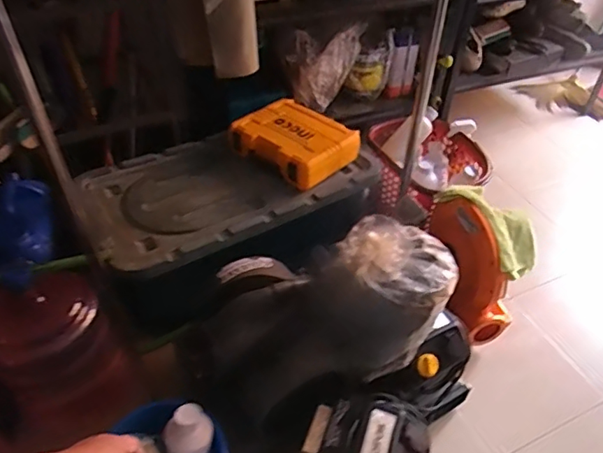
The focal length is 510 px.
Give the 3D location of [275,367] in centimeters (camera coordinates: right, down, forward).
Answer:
(-5.5, 30.3, 108.6)

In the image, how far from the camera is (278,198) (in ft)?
4.576

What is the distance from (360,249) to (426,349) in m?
0.283

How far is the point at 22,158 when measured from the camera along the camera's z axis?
1388mm

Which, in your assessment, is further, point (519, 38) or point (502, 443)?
point (519, 38)

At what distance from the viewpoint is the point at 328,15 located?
5.651 ft

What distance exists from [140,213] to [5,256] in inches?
13.08

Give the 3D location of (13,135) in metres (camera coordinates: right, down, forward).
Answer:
(-0.774, -0.244, 1.403)

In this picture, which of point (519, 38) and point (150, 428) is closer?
point (150, 428)

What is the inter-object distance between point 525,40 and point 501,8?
17.2 centimetres

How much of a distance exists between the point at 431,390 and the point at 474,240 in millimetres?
422

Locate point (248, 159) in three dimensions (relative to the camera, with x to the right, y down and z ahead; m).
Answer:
(-0.152, -0.193, 1.479)

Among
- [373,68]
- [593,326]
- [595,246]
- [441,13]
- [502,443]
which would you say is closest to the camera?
[441,13]

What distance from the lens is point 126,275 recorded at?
118.9 cm

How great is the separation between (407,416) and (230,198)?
71.4cm

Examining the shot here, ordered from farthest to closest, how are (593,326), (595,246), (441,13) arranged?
(595,246) → (593,326) → (441,13)

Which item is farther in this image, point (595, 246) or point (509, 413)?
point (595, 246)

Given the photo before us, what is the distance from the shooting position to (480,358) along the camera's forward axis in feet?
4.968

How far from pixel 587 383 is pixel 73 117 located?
1.706 metres

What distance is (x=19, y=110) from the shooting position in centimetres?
138.8

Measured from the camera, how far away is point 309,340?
107.3 centimetres

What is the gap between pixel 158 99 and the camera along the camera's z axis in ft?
5.275

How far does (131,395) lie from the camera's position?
1.440 metres
